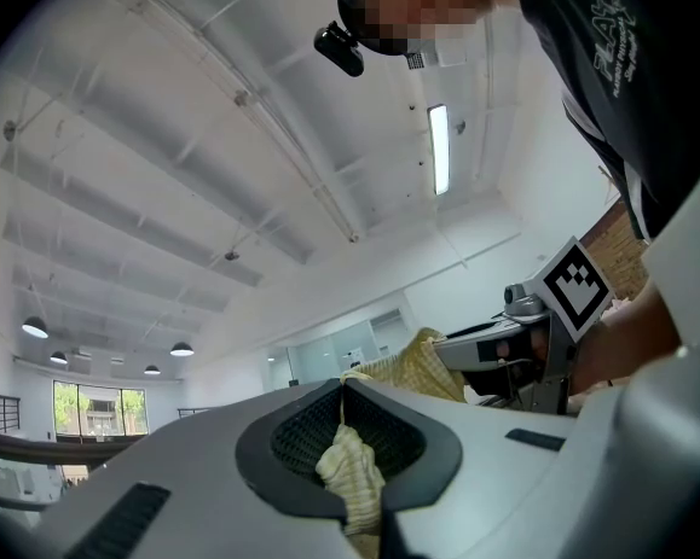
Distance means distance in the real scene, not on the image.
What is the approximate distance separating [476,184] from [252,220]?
4395mm

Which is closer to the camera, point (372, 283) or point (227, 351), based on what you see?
point (372, 283)

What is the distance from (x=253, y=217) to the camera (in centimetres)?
263.4

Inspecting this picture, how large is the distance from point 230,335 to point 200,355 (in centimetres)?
156.5

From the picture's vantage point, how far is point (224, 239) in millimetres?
2703

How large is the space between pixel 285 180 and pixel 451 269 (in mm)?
3108

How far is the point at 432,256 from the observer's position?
3.268 m

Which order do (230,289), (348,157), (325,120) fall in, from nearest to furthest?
(325,120) → (348,157) → (230,289)

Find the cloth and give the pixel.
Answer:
[351,463]

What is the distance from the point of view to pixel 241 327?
3.962 m

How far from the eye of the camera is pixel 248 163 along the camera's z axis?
6.296ft

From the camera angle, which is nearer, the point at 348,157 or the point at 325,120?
the point at 325,120

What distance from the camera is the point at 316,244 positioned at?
381.9 cm

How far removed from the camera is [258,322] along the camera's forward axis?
3.864m

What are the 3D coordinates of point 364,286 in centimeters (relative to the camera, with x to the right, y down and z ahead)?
(27.6, 13.7, 345.5)

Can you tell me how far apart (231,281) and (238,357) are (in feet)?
6.462

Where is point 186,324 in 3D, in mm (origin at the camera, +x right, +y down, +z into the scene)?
(-4375, 1167, 3781)

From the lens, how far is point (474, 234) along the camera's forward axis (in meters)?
3.124
